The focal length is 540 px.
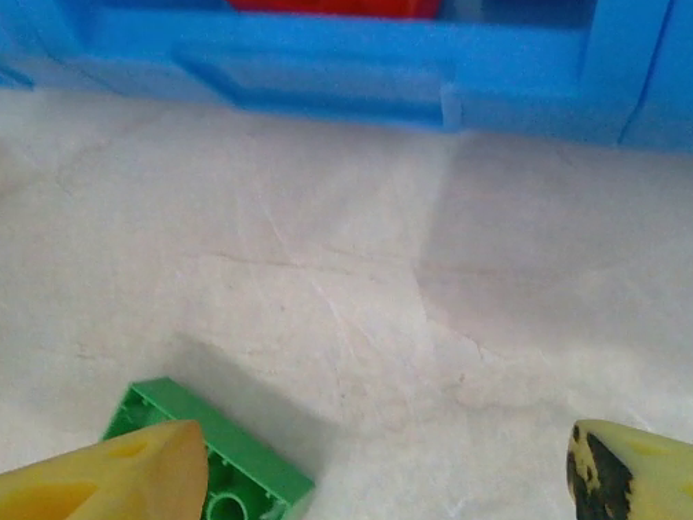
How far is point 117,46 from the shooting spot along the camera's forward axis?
0.472 ft

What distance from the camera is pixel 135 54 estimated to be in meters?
0.142

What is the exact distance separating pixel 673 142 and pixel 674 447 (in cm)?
7.7

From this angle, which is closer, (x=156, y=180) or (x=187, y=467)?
(x=187, y=467)

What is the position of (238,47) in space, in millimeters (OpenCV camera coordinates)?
(-27, -53, 134)

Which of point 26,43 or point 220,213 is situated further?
point 220,213

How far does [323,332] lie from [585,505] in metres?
0.104

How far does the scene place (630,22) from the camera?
95 millimetres

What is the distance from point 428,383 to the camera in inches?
6.52

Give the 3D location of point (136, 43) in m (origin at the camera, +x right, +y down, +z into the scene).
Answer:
(-0.055, -0.057, 0.143)

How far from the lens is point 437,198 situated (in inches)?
6.71

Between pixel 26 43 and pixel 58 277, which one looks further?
pixel 58 277

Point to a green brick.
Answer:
(212,484)

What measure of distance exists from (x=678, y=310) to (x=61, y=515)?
0.151 metres

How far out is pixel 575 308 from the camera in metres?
0.154

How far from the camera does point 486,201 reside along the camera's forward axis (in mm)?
166

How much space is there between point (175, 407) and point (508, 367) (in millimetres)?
102

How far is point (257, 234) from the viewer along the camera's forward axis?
189 mm
